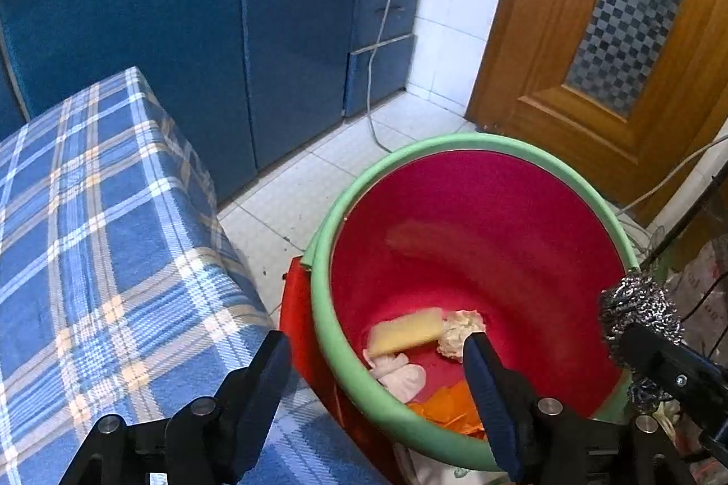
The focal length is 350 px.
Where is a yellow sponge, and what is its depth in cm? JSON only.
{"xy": [392, 336], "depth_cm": 40.4}
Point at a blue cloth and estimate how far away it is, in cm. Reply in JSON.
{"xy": [112, 295], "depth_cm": 13.5}
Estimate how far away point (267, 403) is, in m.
0.088
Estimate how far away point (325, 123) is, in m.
1.060
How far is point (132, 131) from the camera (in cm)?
21.3
